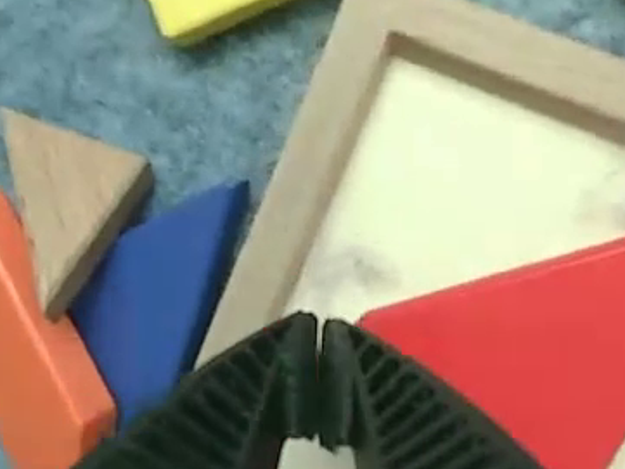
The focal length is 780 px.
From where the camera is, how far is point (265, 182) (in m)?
0.150

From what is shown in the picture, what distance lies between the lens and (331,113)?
0.445 feet

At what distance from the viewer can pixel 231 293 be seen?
14.4 cm

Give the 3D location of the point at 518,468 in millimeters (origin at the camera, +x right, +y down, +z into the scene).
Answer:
(24, 27, 91)

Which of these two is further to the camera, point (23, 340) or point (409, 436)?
point (23, 340)

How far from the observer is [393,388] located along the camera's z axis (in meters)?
0.107

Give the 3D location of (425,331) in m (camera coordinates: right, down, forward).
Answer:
(0.019, 0.016, 0.133)

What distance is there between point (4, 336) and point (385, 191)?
75 mm

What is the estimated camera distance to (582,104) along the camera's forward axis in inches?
4.93

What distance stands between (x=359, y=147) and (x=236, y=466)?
2.61 inches

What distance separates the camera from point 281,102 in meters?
0.148

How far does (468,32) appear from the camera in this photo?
12.9cm

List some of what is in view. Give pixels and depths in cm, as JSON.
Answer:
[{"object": "tray", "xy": [298, 146], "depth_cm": 13.8}]

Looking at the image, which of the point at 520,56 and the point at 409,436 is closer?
the point at 409,436

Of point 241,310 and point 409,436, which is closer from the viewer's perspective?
point 409,436

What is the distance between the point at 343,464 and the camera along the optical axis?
0.482 ft

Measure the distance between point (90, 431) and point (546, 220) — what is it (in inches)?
3.49

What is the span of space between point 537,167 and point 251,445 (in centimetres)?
7.0
